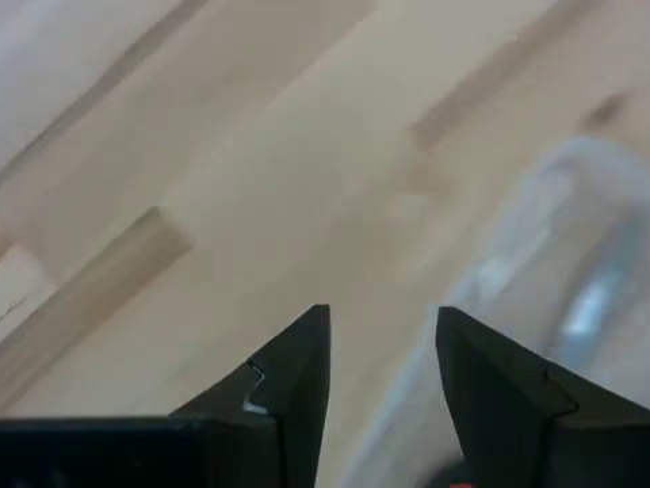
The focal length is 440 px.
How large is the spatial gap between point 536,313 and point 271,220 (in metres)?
0.121

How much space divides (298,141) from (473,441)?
13.4 centimetres

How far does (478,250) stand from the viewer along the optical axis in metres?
0.184

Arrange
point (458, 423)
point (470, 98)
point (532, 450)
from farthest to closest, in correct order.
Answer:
point (470, 98) → point (458, 423) → point (532, 450)

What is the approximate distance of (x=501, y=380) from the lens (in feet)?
0.229

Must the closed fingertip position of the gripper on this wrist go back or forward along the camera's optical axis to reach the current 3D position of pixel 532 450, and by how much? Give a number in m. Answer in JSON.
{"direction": "back", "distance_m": 0.048}

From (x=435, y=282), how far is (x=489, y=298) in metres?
0.025

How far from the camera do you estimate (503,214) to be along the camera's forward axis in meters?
0.183

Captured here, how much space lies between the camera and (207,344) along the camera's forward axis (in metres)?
0.187

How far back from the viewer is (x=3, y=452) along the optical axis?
0.119 feet

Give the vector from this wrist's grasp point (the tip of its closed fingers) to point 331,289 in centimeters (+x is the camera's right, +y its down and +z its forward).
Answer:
(-1.2, -0.1, 7.7)

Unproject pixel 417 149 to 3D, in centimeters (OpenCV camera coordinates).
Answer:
(3.9, -3.9, 18.2)

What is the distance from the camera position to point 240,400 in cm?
6.2

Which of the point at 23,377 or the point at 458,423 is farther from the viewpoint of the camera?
the point at 23,377

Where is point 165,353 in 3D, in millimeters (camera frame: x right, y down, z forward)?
(-67, 46, 188)

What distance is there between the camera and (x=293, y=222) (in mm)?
184

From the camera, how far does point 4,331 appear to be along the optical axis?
18.8 centimetres

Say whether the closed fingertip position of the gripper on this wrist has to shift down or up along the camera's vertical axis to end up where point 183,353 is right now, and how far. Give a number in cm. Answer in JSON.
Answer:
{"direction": "down", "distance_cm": 2.6}

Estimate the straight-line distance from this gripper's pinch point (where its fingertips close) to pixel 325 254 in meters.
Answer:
0.079

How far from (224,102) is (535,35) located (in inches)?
5.21

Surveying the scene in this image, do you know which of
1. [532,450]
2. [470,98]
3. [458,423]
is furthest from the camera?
[470,98]

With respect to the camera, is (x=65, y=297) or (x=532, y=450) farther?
(x=65, y=297)

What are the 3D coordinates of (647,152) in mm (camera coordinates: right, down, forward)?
(139, -39, 181)

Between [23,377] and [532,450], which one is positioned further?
[23,377]

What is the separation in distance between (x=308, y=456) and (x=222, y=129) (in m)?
0.140

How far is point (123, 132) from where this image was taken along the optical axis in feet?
0.599
